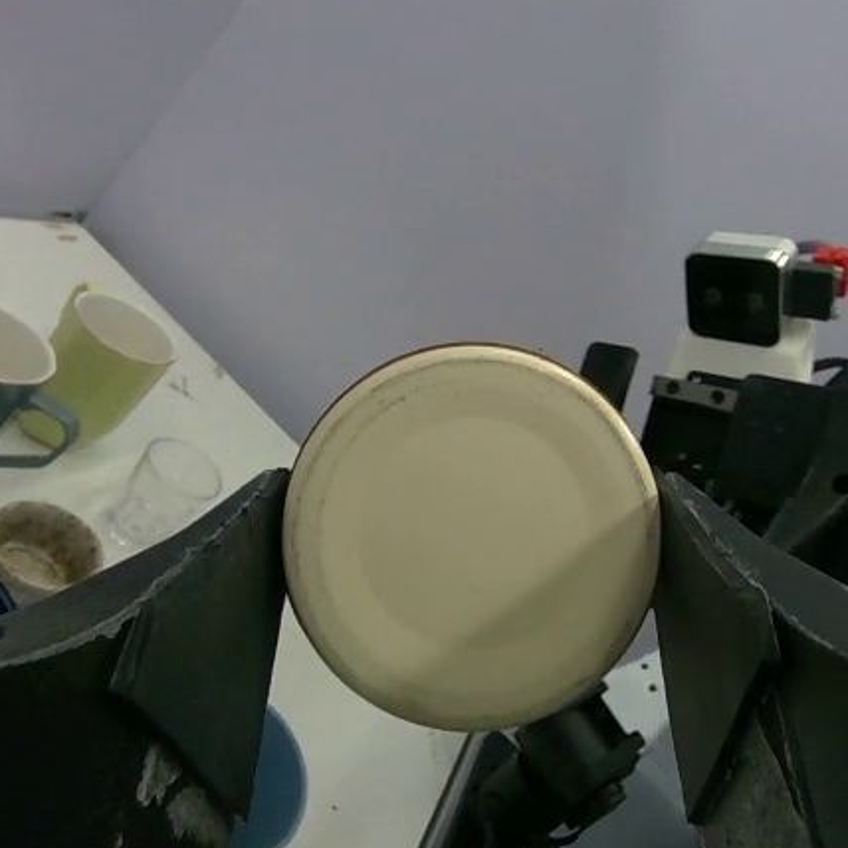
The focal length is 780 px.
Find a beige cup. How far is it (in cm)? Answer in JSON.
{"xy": [470, 506], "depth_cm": 12.9}
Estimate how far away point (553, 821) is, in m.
0.581
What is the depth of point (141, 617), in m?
0.084
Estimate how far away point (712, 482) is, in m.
0.306
